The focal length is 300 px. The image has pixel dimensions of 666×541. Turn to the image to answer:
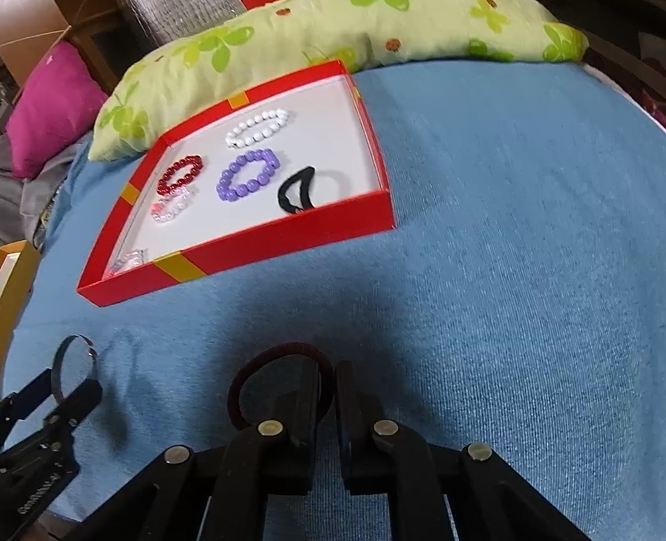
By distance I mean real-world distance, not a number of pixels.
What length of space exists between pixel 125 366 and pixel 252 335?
0.111m

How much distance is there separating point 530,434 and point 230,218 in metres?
0.226

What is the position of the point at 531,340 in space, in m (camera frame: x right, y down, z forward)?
(0.091, 0.030, 0.114)

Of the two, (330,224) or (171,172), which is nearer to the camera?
(330,224)

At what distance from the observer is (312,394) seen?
0.302 ft

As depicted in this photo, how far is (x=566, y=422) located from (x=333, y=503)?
0.351ft

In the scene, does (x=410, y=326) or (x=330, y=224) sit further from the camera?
(x=330, y=224)

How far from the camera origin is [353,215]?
0.519 feet

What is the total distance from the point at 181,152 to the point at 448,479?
1.339ft

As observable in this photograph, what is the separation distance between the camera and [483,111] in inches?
8.78

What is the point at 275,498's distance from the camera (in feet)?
0.349

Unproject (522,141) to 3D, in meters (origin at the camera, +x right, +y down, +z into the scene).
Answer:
(0.149, -0.104, 0.190)

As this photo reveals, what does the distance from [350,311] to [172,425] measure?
0.396ft

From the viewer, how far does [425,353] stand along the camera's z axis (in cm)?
12.6

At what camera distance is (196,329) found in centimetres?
16.9

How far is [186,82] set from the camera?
0.329m

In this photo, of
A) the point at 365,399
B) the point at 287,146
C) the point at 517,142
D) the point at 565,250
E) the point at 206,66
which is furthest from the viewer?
the point at 206,66

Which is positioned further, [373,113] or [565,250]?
[373,113]

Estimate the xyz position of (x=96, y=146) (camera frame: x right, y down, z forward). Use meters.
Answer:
(-0.405, -0.224, 0.375)

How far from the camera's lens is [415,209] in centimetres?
17.5

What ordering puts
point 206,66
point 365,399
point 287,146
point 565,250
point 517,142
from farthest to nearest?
point 206,66
point 287,146
point 517,142
point 565,250
point 365,399

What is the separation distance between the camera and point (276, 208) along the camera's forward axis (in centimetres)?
20.4

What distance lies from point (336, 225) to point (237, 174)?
0.130 m
